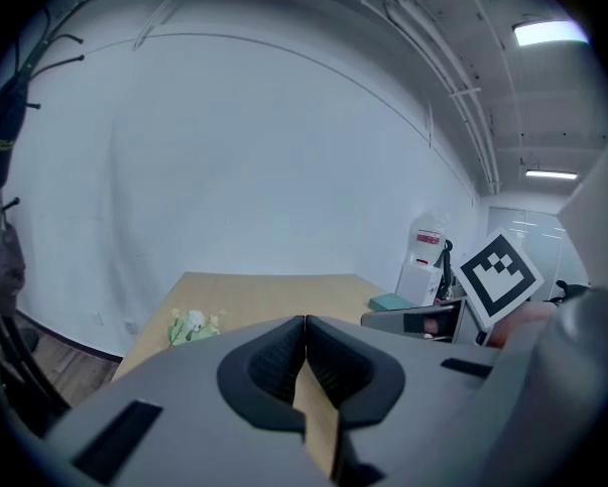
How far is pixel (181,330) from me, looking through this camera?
248 mm
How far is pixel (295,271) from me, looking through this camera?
892 mm
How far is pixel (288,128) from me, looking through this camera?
724 mm
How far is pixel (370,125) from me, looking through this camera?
917 mm
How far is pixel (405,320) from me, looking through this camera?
127 mm
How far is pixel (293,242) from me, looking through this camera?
856 mm
